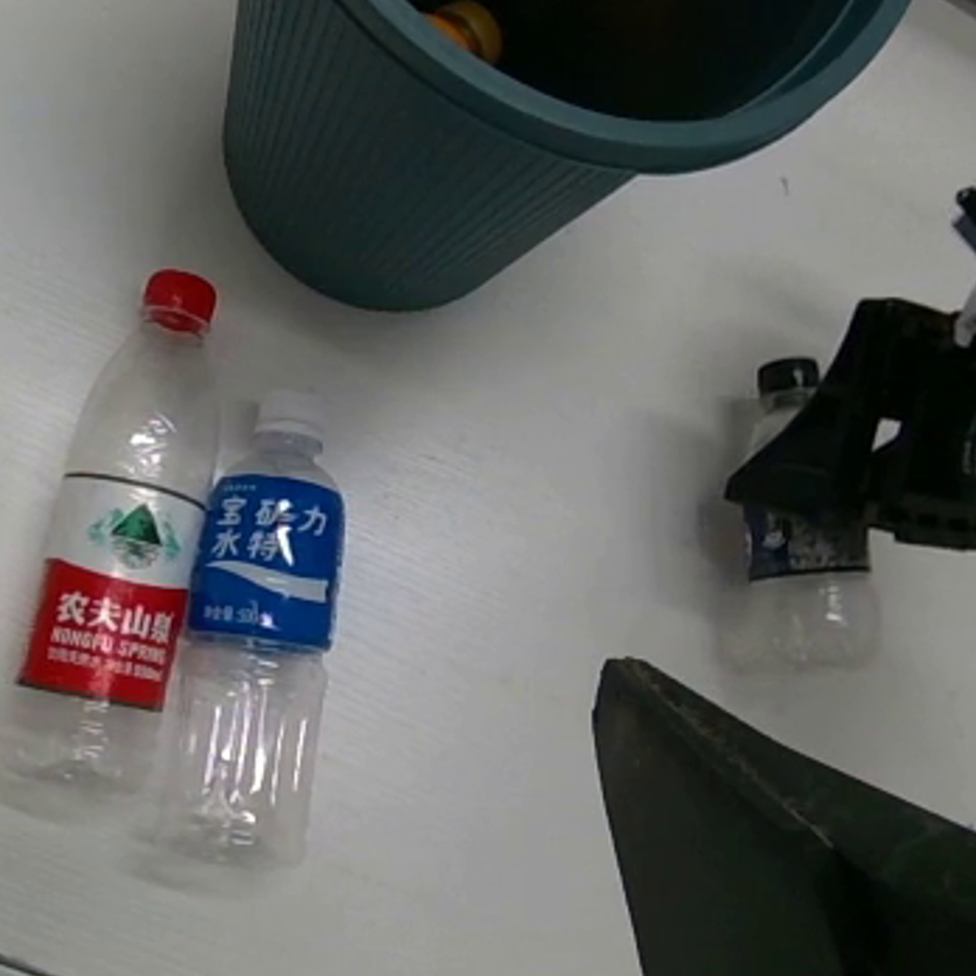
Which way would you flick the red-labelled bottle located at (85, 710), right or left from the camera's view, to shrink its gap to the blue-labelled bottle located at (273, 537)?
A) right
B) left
A) right

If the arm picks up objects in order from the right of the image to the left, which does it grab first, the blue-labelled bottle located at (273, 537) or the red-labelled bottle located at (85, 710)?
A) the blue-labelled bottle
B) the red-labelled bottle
A) the blue-labelled bottle

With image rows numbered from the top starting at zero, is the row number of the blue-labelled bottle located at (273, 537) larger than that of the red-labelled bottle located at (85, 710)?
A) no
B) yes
A) no

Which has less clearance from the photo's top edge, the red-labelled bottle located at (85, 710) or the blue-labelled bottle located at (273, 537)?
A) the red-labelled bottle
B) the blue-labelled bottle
B) the blue-labelled bottle

